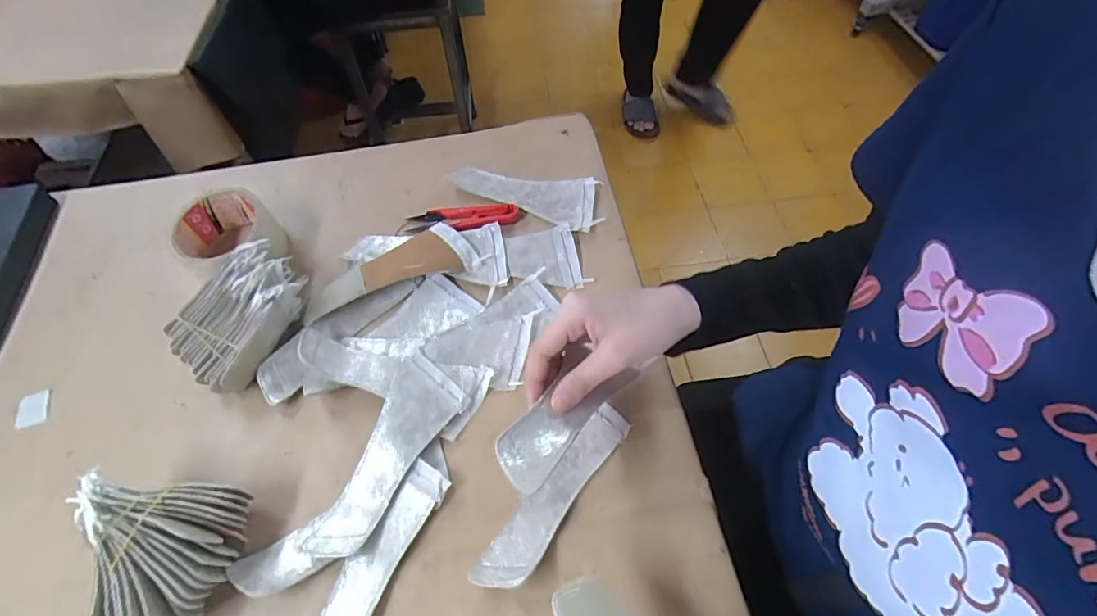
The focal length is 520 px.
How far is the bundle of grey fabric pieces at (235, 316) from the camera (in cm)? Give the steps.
Endpoints: (290, 260), (191, 371)
True span ≈ 13.1 cm
Span in the image = √((290 − 191)² + (371 − 260)²) = 149 px
Depth = focal length × true span ÷ span in the image = 520 × 13.1 ÷ 149 = 45.7 cm
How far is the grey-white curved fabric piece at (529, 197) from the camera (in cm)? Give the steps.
Endpoints: (447, 179), (595, 191)
True span ≈ 15.7 cm
Span in the image = √((595 − 447)² + (191 − 179)²) = 148 px
Depth = focal length × true span ÷ span in the image = 520 × 15.7 ÷ 148 = 55.2 cm
